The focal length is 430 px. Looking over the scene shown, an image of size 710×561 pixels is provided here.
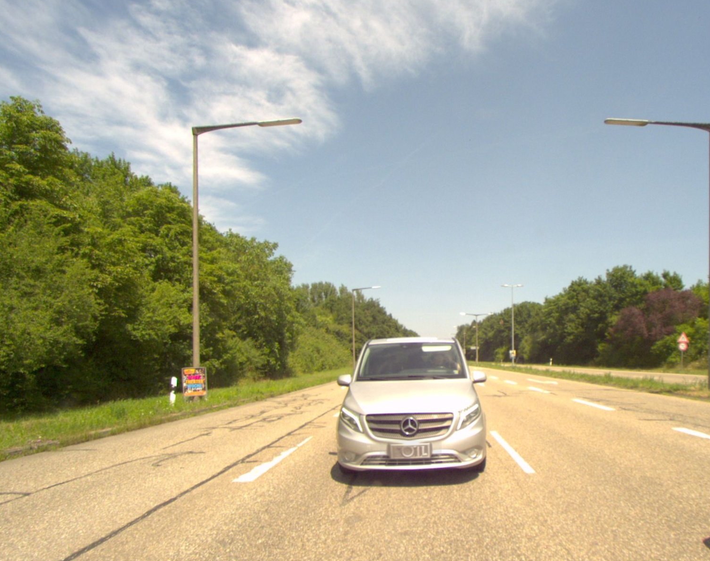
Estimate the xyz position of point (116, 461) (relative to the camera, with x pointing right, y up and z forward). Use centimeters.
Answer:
(-399, -312, 768)

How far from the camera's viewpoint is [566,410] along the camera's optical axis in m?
11.2

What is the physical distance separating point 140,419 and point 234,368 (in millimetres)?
15930

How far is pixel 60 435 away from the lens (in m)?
9.13

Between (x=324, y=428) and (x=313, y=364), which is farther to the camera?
(x=313, y=364)

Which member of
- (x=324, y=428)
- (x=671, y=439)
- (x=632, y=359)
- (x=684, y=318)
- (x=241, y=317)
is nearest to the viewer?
(x=671, y=439)

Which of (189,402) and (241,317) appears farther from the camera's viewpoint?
(241,317)

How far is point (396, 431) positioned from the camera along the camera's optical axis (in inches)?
183

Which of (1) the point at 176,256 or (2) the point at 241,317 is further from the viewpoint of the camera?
(2) the point at 241,317

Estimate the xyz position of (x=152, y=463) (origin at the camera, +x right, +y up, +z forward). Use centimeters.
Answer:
(-324, -302, 725)

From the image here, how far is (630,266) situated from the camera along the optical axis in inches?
2072

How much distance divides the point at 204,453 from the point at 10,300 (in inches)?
287

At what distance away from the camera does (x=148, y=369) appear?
19.9 m

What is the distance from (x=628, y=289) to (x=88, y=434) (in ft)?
167

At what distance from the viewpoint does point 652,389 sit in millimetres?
14302

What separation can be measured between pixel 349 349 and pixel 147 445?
58.0 m

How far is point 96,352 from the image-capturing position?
688 inches

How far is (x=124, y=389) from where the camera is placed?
60.7ft

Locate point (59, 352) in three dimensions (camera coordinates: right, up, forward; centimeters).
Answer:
(-777, -208, 1291)

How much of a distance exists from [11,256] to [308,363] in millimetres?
33261

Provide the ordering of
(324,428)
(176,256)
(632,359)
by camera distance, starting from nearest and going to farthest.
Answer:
(324,428) < (176,256) < (632,359)

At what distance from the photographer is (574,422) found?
9089 mm

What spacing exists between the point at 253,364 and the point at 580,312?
4793cm
